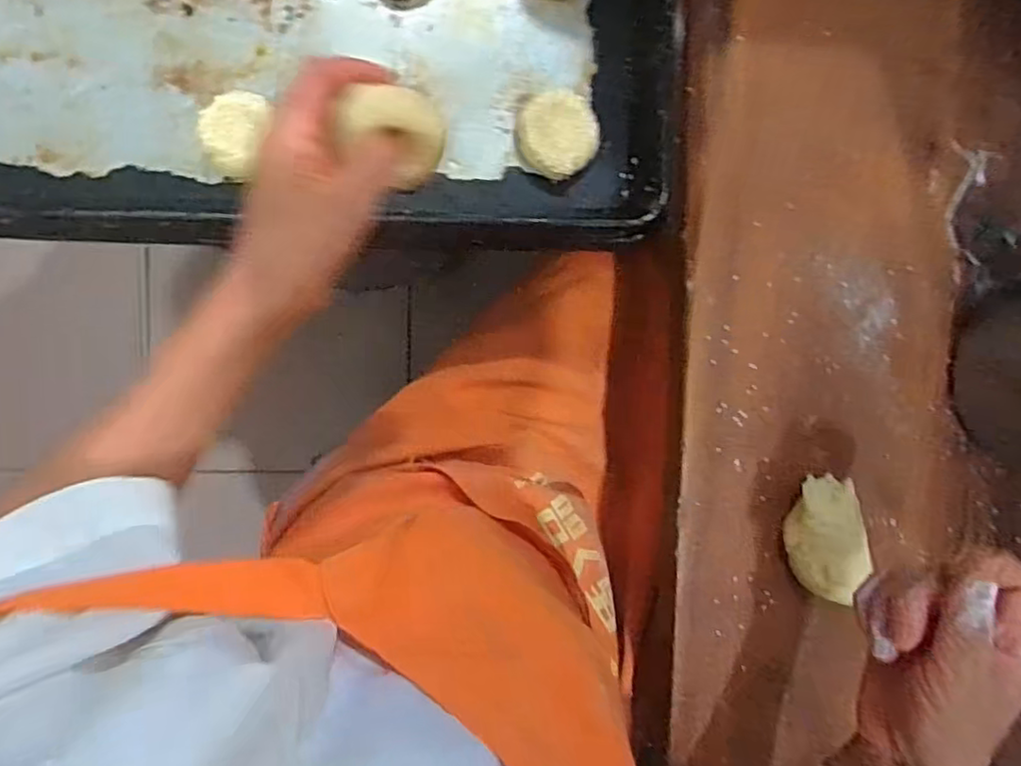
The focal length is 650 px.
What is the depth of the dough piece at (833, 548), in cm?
42.3
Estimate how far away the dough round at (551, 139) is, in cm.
46.3
